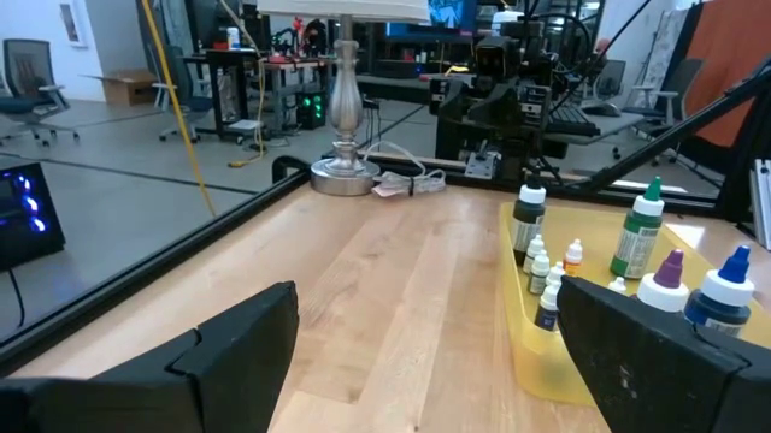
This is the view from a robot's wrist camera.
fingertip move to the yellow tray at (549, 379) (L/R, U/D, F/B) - right: 10.7 cm, down: 15.0 cm and forward: 12.9 cm
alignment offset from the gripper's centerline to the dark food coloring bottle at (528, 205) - right: 14.7 cm and down: 7.9 cm
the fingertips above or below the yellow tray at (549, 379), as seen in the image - above
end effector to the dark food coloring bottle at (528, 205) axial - 32.5 cm
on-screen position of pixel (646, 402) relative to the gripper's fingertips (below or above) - below
